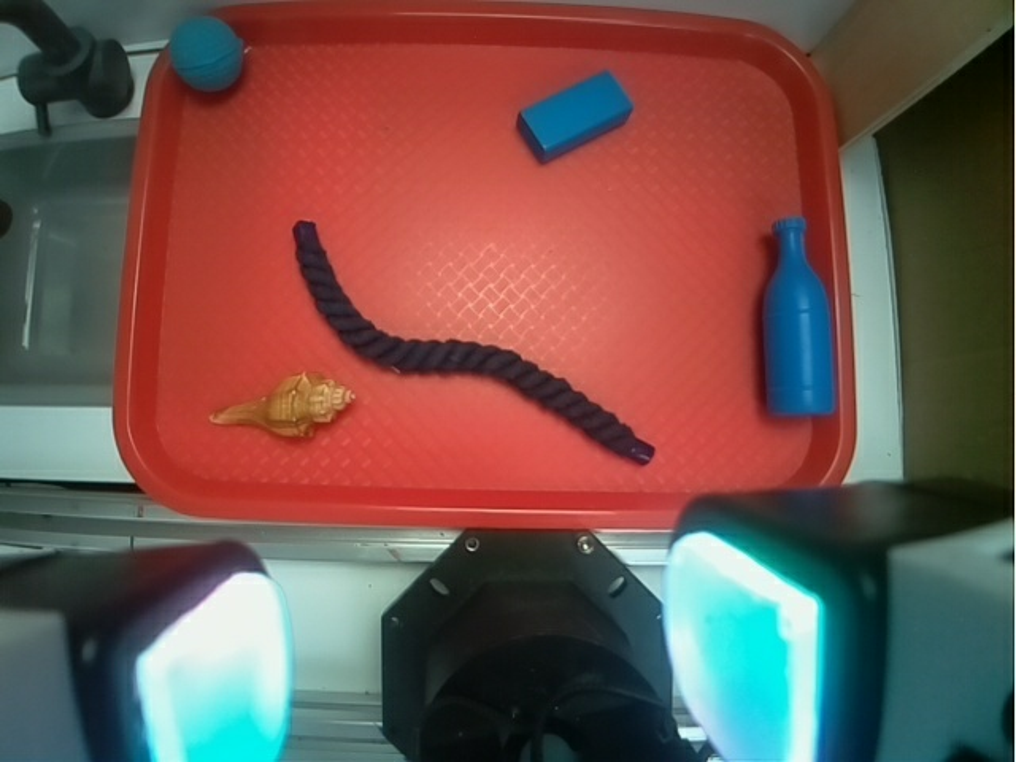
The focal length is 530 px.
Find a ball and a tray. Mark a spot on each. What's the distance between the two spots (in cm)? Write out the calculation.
Ball: at (208, 53), depth ≈ 27.6 cm
Tray: at (475, 143), depth ≈ 30.0 cm
Offset across the image ≈ 15.6 cm
Depth offset = 30.0 - 27.6 = 2.4 cm
Straight-line distance = √(offset across the image² + depth offset²) = √(15.6² + 2.4²) = 15.8 cm
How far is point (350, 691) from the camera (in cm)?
27.9
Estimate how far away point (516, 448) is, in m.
0.28
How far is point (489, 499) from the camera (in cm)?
27.8
